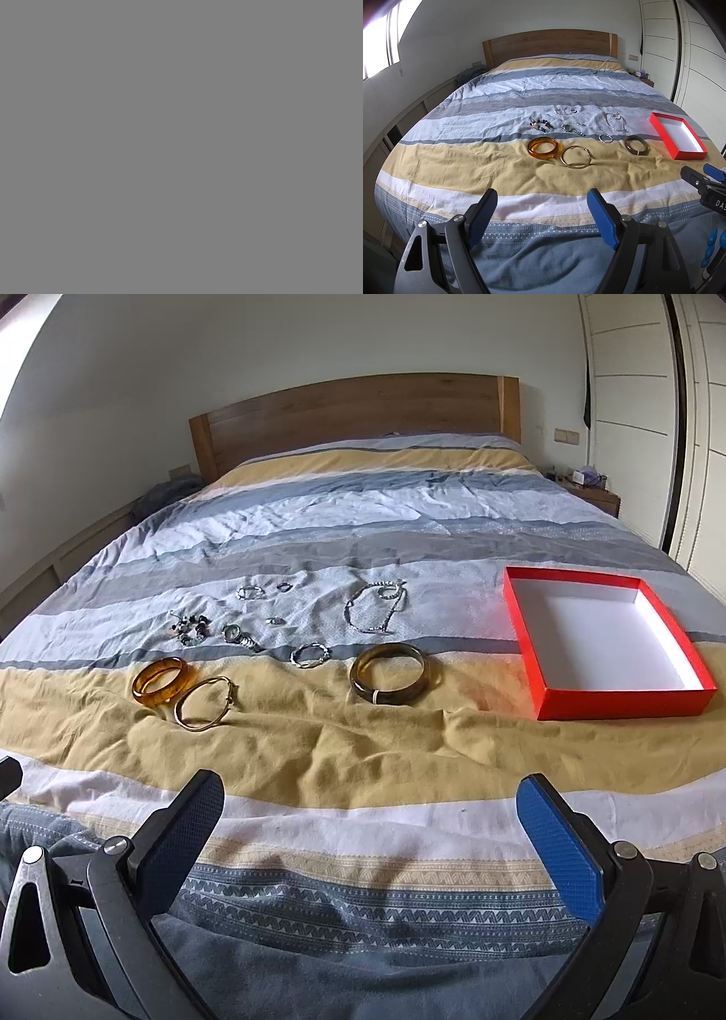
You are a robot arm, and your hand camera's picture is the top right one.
If I'm looking through this camera, how far away is the bed at (454, 172)? [centimetres]
Answer: 30.5
If I'm looking through this camera, how far away is the spot at pixel (530, 135)? [centimetres]
Answer: 38.7
If I'm looking through this camera, how far away is the spot at pixel (504, 240)? [centimetres]
Answer: 17.3
If I'm looking through this camera, how far away is the spot at pixel (587, 47)? [centimetres]
Answer: 138.5
If I'm looking through this camera, how far away is the spot at pixel (429, 167)? [centimetres]
Answer: 32.1
If I'm looking through this camera, how far away is the spot at pixel (535, 189)? [centimetres]
Answer: 25.6
Which object has the greater depth, the spot at pixel (640, 181) or the spot at pixel (631, 124)?
Answer: spot at pixel (631, 124)
